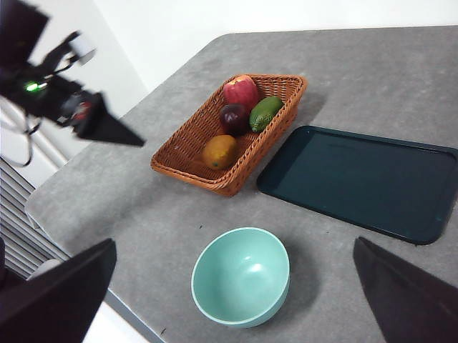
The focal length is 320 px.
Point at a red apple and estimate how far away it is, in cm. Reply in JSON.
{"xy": [240, 91], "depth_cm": 63.0}
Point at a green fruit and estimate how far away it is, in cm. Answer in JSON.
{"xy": [265, 111], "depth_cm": 57.6}
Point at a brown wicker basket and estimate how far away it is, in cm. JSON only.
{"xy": [177, 160], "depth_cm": 61.4}
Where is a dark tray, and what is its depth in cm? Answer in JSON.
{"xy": [391, 187], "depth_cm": 44.5}
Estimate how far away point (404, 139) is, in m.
0.50
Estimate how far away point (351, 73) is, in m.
0.67
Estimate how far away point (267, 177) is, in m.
0.54
